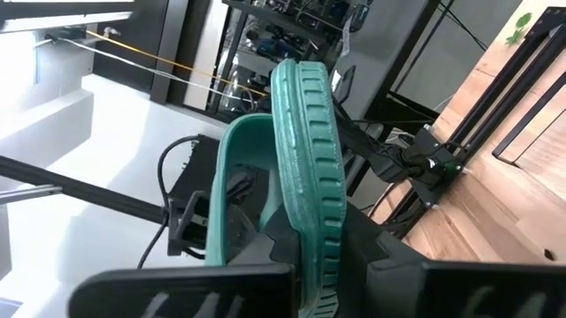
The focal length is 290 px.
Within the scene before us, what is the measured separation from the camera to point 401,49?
2.699 feet

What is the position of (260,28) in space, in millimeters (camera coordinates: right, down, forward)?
(-318, -1475, 3226)

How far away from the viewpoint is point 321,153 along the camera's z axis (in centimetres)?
8.6

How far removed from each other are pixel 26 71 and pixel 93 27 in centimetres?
81.3

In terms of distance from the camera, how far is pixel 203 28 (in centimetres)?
314.0

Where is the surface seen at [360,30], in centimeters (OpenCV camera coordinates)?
(30.4, -54.5, 120.7)

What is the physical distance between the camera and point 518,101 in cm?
55.6

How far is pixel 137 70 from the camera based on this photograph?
330.2 cm

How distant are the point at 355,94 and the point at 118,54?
3.184 meters

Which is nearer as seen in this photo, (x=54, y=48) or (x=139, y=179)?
(x=54, y=48)

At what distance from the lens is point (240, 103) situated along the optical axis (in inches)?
138.16

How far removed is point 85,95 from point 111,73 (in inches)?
15.38

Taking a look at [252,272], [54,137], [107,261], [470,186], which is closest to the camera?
[252,272]

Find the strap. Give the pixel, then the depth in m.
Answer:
(249, 140), 0.145 m

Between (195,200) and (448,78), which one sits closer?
(195,200)

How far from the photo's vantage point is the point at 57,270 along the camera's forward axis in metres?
2.312

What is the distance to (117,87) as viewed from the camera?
332.8 centimetres

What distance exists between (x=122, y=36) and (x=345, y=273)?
12.462ft
